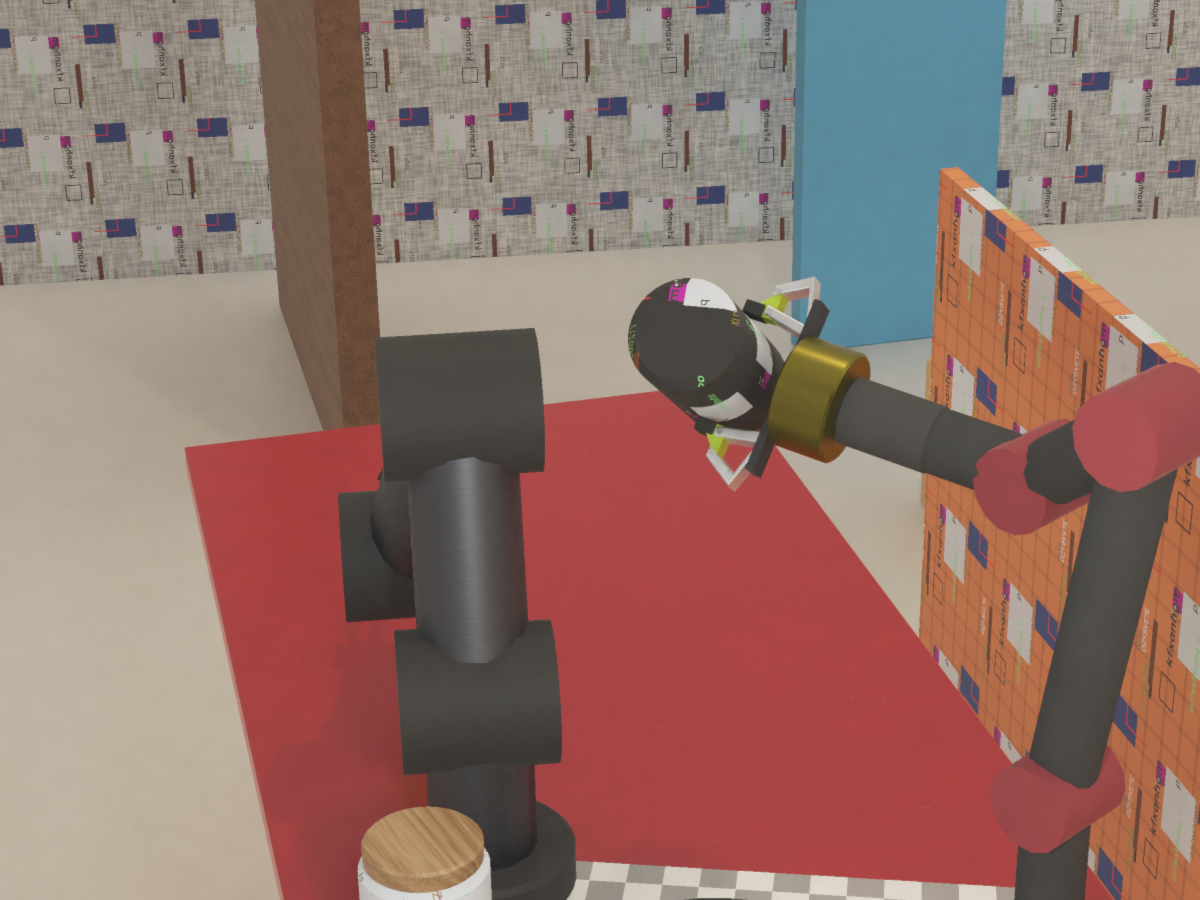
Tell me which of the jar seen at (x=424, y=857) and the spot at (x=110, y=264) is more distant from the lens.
spot at (x=110, y=264)

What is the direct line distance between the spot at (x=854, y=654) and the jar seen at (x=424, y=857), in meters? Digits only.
0.58

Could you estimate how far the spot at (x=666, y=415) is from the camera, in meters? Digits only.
2.42

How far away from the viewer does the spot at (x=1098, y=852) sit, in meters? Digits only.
2.28

